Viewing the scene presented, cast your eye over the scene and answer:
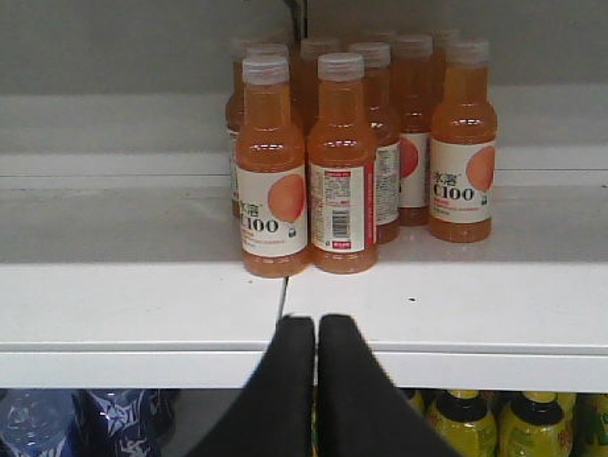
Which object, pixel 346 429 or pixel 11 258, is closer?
pixel 346 429

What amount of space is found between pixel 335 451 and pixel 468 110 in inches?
22.36

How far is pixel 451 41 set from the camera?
2.019 ft

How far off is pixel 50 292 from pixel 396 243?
329 millimetres

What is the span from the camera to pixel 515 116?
0.767 metres

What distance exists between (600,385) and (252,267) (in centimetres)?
30.4

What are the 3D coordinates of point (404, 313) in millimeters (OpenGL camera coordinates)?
(82, -70, -541)

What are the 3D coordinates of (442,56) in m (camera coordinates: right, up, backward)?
(0.136, 0.170, -0.637)

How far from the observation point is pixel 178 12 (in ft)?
2.446

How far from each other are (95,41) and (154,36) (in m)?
0.071

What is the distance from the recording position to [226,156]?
80.7 cm

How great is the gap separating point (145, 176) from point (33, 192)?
14.2 cm

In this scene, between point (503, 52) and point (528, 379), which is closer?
point (528, 379)

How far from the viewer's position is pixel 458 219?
2.124ft

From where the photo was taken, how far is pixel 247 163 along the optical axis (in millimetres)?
565

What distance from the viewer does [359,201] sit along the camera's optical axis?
57.7 centimetres

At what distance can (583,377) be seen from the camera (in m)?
0.490

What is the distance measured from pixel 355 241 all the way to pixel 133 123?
1.172 feet

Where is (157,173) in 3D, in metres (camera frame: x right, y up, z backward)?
(-0.184, 0.069, -0.820)

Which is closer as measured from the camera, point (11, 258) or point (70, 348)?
point (70, 348)

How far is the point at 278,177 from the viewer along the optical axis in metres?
0.562

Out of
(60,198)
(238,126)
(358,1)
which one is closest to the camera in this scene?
(238,126)

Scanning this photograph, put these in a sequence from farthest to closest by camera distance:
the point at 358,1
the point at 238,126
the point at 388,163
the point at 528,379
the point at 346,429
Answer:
the point at 358,1
the point at 238,126
the point at 388,163
the point at 528,379
the point at 346,429
